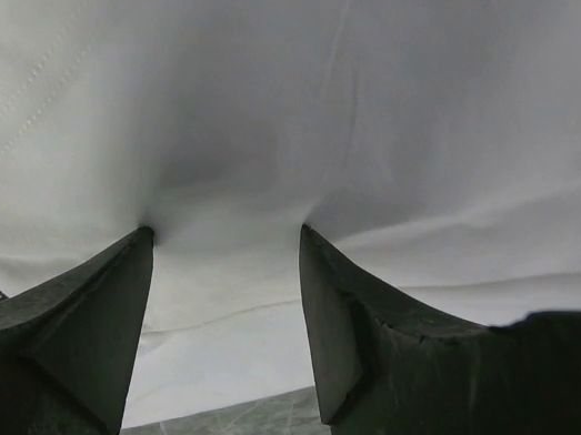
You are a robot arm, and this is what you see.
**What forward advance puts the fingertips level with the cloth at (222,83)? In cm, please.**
1.5

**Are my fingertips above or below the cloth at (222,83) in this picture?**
below

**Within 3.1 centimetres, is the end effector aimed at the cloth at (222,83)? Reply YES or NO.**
NO

